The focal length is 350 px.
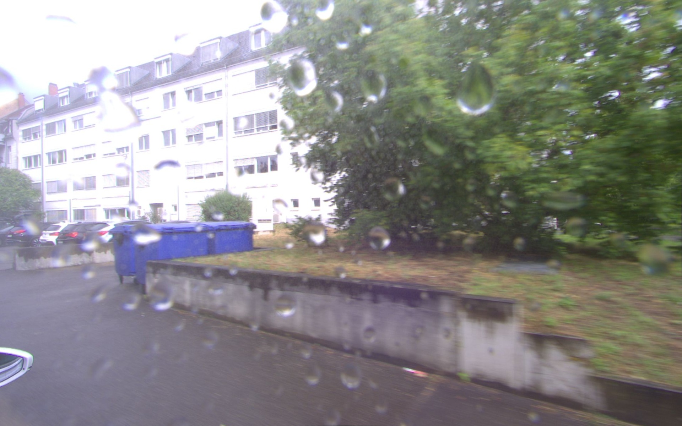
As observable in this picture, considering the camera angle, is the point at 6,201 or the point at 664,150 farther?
the point at 6,201

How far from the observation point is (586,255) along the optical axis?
20.4 ft

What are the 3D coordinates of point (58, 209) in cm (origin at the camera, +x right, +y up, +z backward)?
(-3062, 106, -3775)

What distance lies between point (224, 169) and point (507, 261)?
24631mm

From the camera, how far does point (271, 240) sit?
12.1m

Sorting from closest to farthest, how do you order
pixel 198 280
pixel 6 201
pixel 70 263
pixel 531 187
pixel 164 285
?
1. pixel 531 187
2. pixel 198 280
3. pixel 164 285
4. pixel 70 263
5. pixel 6 201

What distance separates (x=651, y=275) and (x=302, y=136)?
563 cm

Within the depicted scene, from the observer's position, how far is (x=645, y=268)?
16.6ft

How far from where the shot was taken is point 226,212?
2007 cm

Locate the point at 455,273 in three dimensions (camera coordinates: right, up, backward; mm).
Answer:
(1481, -678, -4520)

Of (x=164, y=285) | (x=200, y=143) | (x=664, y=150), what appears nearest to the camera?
(x=664, y=150)

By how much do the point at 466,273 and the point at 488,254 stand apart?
89.5 inches

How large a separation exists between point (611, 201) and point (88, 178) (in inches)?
1648

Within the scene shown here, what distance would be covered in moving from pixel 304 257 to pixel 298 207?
17.6 metres

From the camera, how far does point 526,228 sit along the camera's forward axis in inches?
254

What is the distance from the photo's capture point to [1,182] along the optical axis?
35632 mm

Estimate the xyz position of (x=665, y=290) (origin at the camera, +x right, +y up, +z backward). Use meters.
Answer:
(3.79, -0.80, -4.08)

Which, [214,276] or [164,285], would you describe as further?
[164,285]

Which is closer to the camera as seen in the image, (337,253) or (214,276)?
(214,276)

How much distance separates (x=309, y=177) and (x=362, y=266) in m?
18.6

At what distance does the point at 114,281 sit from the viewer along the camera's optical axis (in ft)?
27.0

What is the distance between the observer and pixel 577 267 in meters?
4.91

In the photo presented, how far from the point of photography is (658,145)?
431cm
